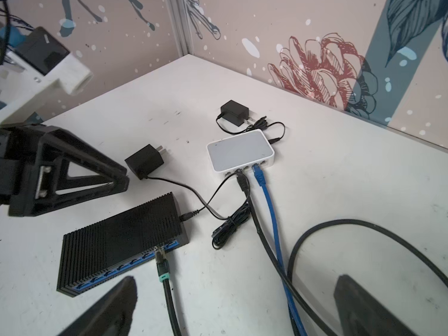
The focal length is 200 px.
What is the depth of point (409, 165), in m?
0.321
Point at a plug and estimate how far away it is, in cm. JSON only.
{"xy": [145, 160], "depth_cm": 33.0}
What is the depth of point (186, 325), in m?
0.210
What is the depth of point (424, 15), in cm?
30.5
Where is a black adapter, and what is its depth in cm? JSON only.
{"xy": [233, 111], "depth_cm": 39.9}
